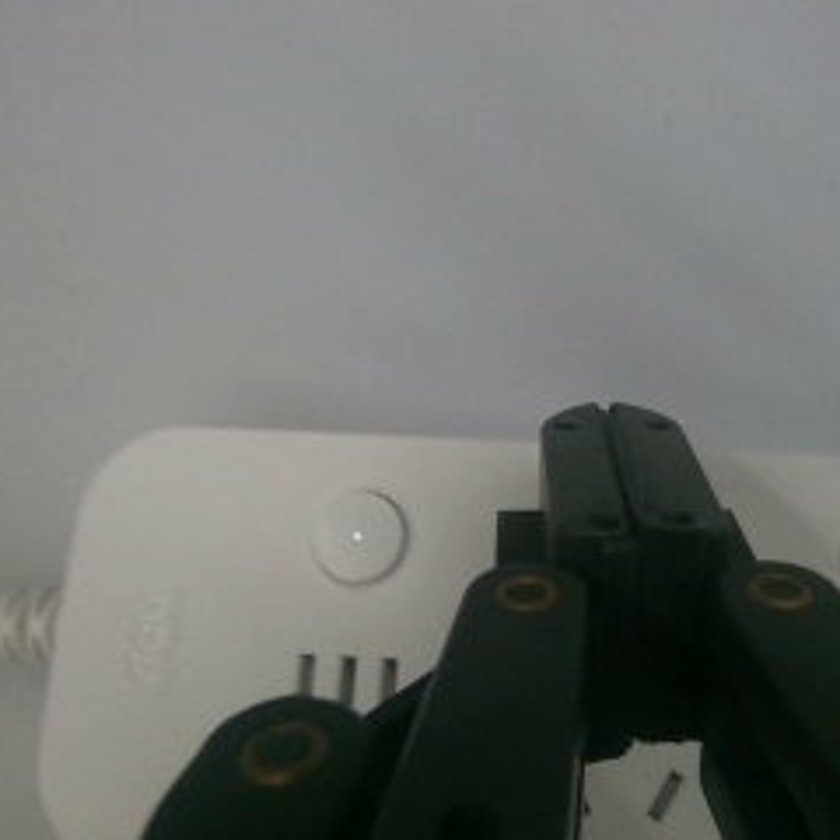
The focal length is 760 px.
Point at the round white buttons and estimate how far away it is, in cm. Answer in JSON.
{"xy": [358, 533], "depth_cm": 11.9}
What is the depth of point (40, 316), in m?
0.16
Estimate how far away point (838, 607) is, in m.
0.07
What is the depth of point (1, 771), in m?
0.14
